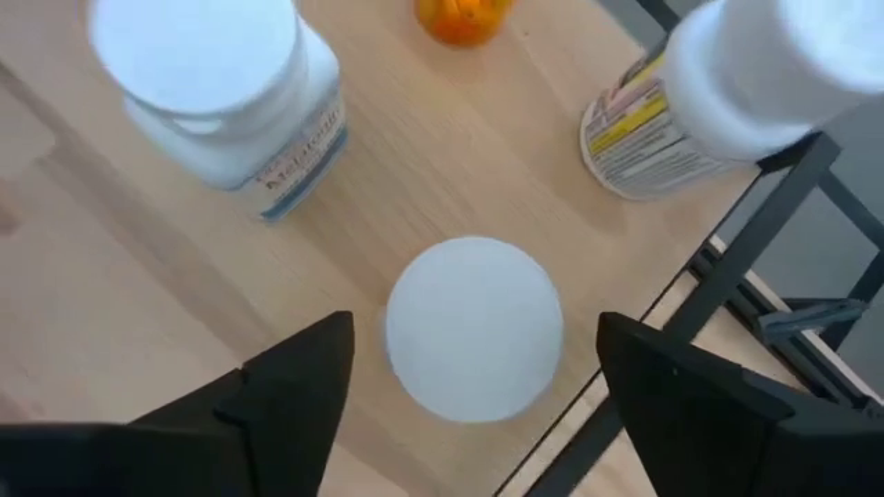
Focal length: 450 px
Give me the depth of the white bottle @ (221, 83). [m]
It's roughly 0.09 m from the lens.
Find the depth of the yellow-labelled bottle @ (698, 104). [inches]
Roughly 5 in from the viewpoint.
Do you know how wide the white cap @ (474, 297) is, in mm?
About 44 mm across.
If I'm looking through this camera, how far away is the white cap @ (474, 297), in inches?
Somewhere near 4 in.
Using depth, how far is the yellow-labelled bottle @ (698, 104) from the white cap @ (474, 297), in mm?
About 87 mm apart.
